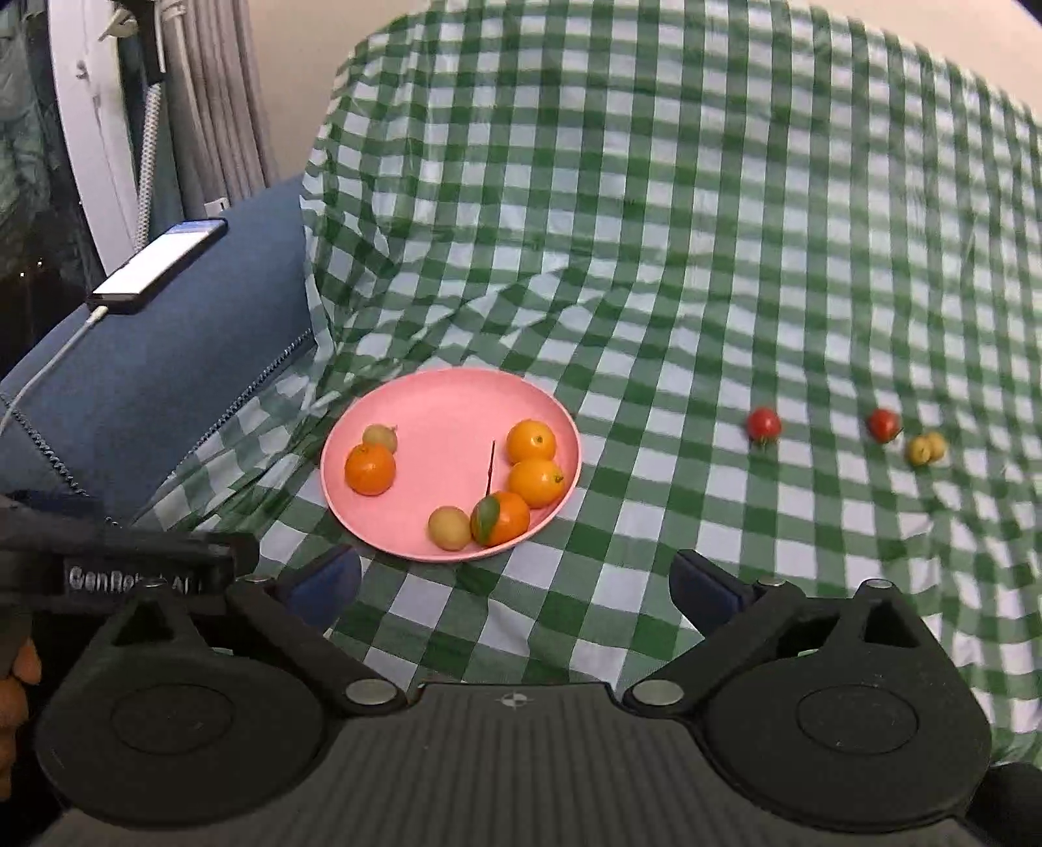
Prompt: Of the two, the blue cushion and the pink plate, which is closest to the camera?
Response: blue cushion

Prompt: For the pink plate, is its width over 380 mm?
Response: no

Prompt: How far would I have to move to get from the blue cushion seen at column 150, row 365 to the small yellow fruit seen at column 927, row 448 in a straight line? I need it in millimeters. Digits only.
Response: 700

Prompt: Looking at this photo, what's the depth of the phone? I need it in millimeters. Digits only.
Response: 332

